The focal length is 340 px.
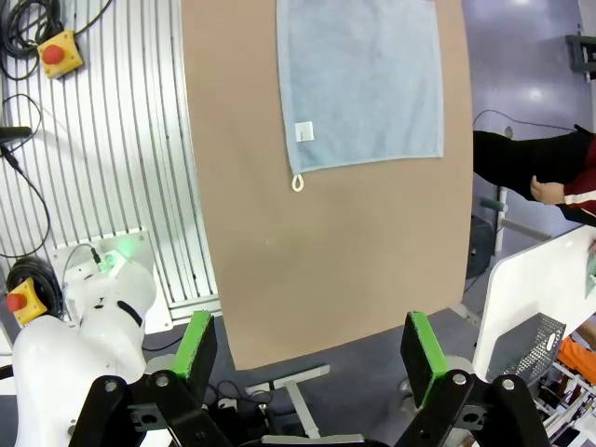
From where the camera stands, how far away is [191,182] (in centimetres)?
66.8

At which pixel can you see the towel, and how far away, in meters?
(358, 84), 0.571 meters

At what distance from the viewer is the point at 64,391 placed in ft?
0.877

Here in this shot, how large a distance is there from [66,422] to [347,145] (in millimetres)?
605

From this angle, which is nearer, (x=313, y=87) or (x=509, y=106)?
(x=313, y=87)

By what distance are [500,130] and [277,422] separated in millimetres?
2281

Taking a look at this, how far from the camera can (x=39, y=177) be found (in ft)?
1.823

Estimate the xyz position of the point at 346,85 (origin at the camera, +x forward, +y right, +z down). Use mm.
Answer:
(566, 85, -260)

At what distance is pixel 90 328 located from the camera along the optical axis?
44.6 centimetres

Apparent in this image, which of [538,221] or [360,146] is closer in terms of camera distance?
[360,146]

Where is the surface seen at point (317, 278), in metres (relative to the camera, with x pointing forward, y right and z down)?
(0.656, 0.034, 0.097)

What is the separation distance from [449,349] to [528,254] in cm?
162.0

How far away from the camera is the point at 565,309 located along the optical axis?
1.117m

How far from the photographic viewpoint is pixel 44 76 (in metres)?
0.500

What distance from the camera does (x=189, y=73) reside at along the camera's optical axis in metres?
0.482

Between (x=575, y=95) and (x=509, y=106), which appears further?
(x=575, y=95)

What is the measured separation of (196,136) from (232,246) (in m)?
0.200

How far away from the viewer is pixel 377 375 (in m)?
2.050
